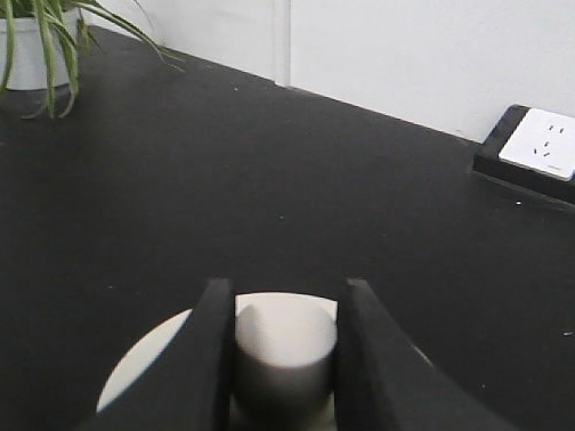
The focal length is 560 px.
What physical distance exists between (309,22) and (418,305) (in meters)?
0.612

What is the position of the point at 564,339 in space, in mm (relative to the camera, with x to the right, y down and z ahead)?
(222, 99, 463)

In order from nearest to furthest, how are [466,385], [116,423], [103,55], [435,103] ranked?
[116,423], [466,385], [435,103], [103,55]

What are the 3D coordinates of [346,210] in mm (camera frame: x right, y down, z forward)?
(67, -6, 641)

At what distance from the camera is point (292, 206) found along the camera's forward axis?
25.53 inches

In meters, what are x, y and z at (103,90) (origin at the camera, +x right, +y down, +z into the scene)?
(-0.331, -0.225, 1.002)

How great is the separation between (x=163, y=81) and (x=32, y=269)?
59.0 cm

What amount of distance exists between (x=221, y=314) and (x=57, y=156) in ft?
2.397

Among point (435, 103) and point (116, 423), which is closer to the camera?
point (116, 423)

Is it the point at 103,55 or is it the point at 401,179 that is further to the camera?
the point at 103,55

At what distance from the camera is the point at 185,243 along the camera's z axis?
582 millimetres

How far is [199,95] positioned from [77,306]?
56.4cm

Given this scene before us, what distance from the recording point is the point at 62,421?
0.395 m

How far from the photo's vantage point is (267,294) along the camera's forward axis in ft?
0.405

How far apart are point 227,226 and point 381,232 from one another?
0.165m

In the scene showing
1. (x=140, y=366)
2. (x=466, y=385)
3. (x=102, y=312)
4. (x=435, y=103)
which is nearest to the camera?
(x=140, y=366)

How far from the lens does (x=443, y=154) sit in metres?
0.765

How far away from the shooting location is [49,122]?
86.8 centimetres

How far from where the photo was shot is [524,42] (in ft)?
2.316

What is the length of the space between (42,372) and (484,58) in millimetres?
641

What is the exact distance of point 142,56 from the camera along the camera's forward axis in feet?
3.930

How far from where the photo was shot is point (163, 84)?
1028mm

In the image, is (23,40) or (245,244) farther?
(23,40)
